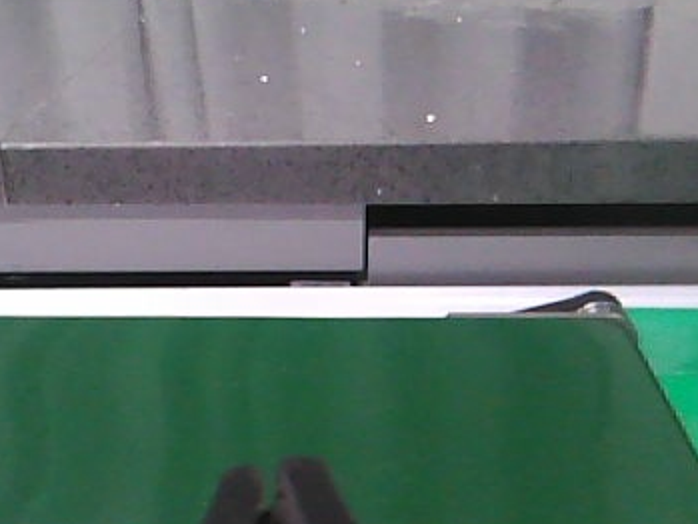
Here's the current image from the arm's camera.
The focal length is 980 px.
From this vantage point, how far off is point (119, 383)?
15.2 in

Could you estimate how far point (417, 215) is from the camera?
24.8 in

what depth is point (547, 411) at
14.6 in

